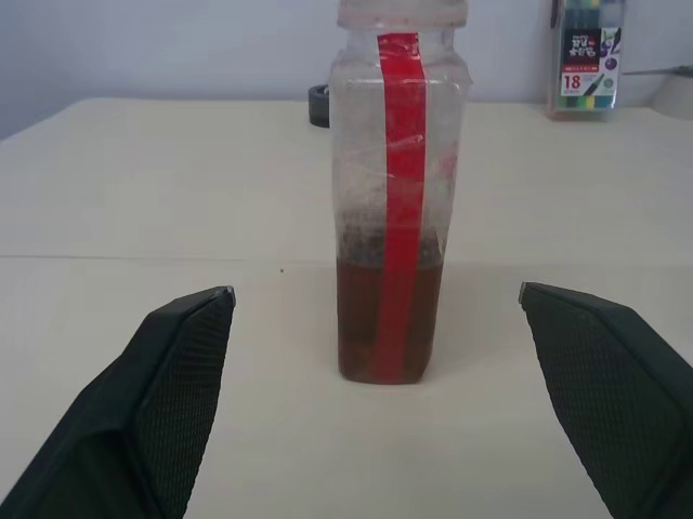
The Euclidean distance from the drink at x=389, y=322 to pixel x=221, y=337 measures 9.3 cm.
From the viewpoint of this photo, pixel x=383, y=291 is 16.7 cm away.
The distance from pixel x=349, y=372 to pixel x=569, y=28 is 52.1 cm.
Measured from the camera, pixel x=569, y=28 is 50.2 cm away.
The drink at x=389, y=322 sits 17.5 cm from the camera.
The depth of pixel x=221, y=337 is 9.4 cm.
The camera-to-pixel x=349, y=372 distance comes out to 19.3 cm.
